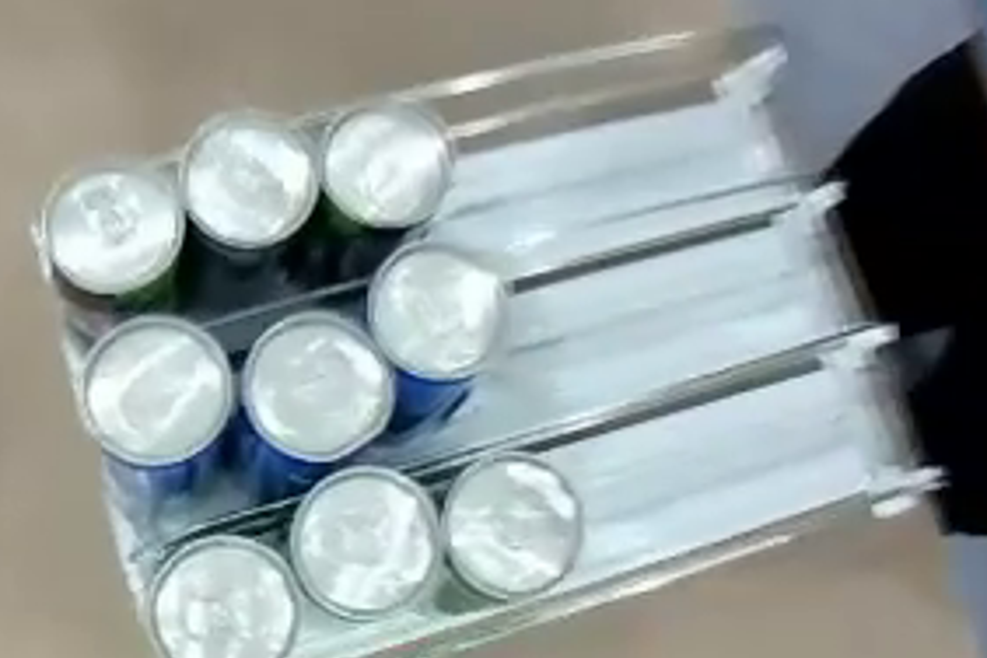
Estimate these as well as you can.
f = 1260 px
<question>Tell me if the can would slide into a 10 centimetres opening without touching the sides.</question>
<answer>yes</answer>
<question>What's the length of the vector from the can at pixel x=288, y=393 to the dispenser at pixel x=705, y=260? Measure in cm. Roughly is fine. Don't use digits.</question>
<answer>twenty-eight centimetres</answer>
<question>If I'm looking through this camera, how far away is the dispenser? Measure in cm. Roughly is fine. Don't use digits.</question>
<answer>sixty centimetres</answer>
